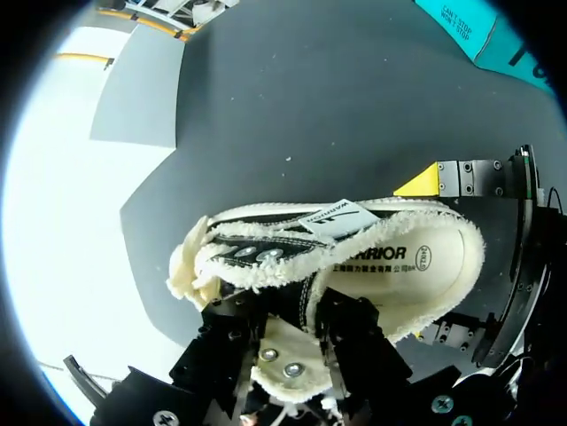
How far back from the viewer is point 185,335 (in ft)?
0.932

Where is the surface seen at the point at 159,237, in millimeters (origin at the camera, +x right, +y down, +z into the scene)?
(-219, 33, 264)

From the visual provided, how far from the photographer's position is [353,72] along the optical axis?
0.123 meters

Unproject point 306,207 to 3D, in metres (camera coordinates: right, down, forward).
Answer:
(0.014, -0.008, 0.149)

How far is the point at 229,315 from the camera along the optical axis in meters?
0.075

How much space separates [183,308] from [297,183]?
28.7 centimetres

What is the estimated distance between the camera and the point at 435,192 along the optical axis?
82 millimetres

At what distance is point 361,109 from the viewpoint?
127 millimetres

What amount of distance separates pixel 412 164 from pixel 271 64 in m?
0.174

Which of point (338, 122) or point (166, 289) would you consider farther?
point (166, 289)

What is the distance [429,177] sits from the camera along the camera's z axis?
8.5 centimetres

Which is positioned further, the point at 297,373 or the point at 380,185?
the point at 380,185

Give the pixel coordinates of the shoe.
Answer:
[266, 257]

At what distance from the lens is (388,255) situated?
0.350 ft

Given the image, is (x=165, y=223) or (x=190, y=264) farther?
(x=165, y=223)

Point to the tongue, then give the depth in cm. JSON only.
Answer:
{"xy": [289, 353], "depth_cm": 8.5}

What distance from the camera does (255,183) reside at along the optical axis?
174 millimetres

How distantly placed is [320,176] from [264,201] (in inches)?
2.20

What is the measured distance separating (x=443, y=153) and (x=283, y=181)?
140 mm
